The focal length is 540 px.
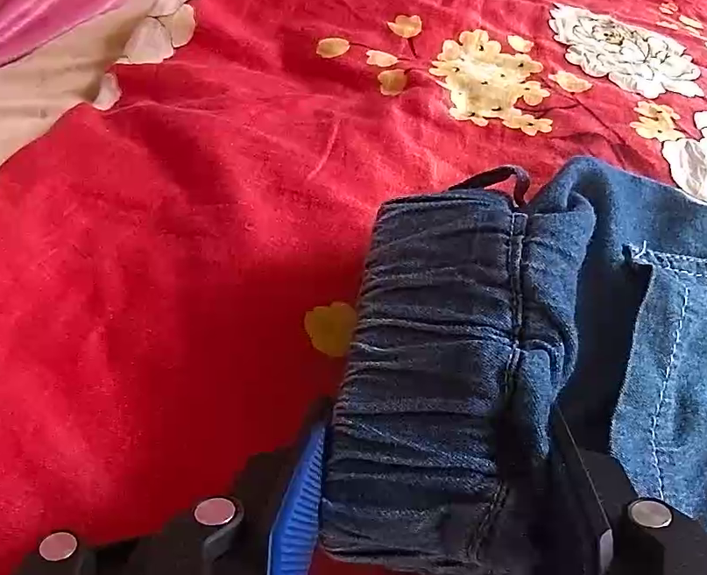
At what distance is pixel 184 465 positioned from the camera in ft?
0.429

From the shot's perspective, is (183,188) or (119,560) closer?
(119,560)

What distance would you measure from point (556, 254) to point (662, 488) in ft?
0.189

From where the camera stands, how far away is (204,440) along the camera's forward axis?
13.5cm

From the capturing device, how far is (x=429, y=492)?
0.307 ft

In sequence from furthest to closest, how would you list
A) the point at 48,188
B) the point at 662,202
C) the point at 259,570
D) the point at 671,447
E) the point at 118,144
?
the point at 118,144 → the point at 48,188 → the point at 662,202 → the point at 671,447 → the point at 259,570

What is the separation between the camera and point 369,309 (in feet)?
0.380

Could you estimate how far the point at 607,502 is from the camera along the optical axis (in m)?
0.075

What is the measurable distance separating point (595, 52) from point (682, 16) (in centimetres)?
21.2

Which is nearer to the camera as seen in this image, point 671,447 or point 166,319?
point 671,447

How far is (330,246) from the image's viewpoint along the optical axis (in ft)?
0.568

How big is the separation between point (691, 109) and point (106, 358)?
313 mm

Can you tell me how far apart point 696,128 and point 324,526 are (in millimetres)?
276

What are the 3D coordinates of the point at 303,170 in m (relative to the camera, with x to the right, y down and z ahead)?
(-0.019, -0.043, 0.199)

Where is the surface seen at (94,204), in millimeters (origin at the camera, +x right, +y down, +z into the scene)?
(-100, -31, 189)

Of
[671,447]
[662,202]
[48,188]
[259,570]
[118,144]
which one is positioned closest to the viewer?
[259,570]

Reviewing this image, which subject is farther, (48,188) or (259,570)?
(48,188)

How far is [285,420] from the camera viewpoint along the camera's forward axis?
13.9 centimetres

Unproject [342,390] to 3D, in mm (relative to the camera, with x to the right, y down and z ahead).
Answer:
(-2, 21, 109)

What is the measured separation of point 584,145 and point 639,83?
89mm

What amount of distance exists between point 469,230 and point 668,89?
9.64 inches

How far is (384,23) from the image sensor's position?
0.278 metres

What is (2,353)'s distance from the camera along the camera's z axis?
0.456 ft
